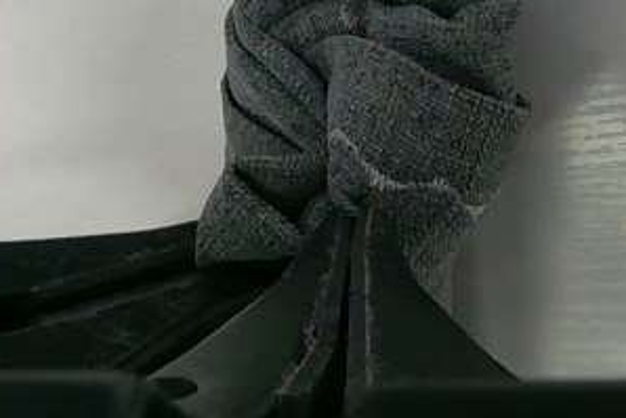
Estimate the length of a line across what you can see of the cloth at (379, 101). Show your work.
Real span ≈ 6.2 cm
Edge pixels: (224, 80), (526, 121)
Span in pixels = √((526 - 224)² + (121 - 80)²) = 305 px
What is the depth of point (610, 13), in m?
0.165
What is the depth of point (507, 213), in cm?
19.5
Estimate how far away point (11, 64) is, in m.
0.275
